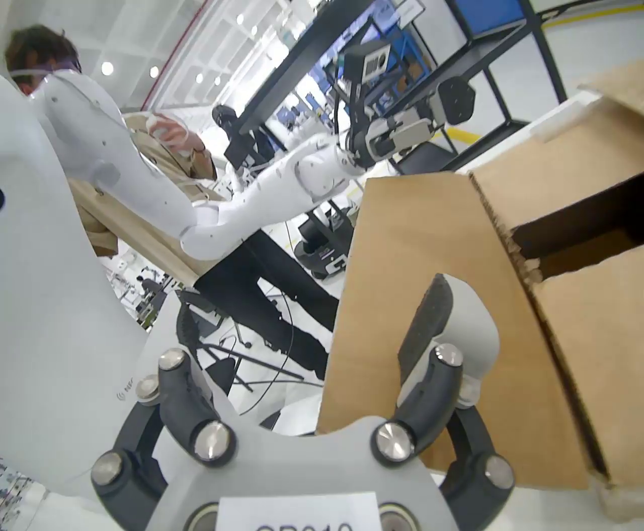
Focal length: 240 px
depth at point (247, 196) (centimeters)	51.3
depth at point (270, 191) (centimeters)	48.5
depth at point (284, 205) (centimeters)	49.7
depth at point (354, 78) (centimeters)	29.8
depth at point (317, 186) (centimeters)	45.4
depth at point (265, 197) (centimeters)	49.3
